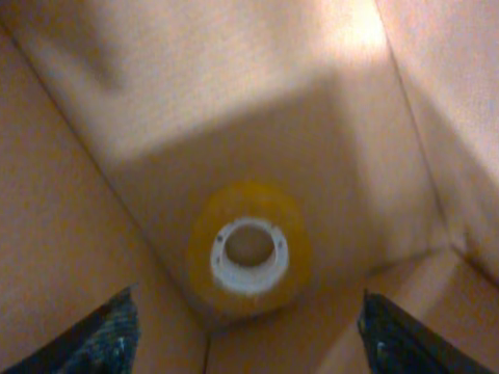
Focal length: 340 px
### From this photo, how wide is the tape roll @ (244, 285)?
5.8 cm

